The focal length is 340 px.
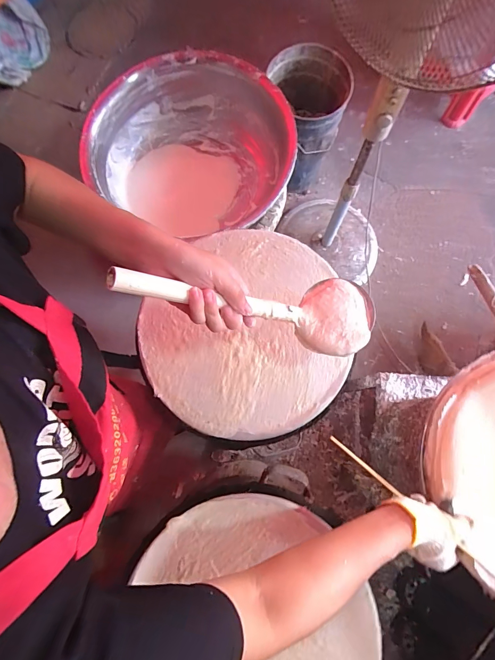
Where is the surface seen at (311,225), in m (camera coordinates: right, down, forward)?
(0.288, -0.474, 1.561)

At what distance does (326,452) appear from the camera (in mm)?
1393

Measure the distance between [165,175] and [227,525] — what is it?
0.931 m

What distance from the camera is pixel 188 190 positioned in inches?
40.44

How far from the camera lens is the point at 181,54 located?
34.00 inches

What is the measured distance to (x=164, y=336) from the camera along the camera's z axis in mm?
603

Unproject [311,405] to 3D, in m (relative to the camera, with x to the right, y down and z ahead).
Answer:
(0.106, 0.127, 0.575)

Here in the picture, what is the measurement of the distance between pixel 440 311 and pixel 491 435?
3.513 ft

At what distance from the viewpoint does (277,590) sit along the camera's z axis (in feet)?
1.108

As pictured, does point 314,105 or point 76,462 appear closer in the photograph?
point 76,462

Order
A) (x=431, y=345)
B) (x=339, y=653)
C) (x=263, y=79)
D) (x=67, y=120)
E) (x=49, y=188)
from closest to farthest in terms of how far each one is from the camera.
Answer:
1. (x=49, y=188)
2. (x=339, y=653)
3. (x=263, y=79)
4. (x=431, y=345)
5. (x=67, y=120)

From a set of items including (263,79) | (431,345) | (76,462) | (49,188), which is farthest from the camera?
(431,345)

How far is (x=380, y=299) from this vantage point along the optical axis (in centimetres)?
147.9

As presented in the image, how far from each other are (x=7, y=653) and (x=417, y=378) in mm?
984

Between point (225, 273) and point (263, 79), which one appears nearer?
point (225, 273)

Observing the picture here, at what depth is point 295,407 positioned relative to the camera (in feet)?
1.889

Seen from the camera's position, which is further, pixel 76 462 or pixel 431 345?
pixel 431 345

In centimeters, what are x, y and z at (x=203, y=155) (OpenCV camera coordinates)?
(-13.1, -51.4, 101.7)

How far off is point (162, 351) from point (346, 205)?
36.15 inches

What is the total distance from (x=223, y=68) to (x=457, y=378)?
3.038ft

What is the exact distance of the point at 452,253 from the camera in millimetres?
1578

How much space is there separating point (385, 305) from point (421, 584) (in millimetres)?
1013

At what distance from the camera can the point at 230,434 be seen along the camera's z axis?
565 mm
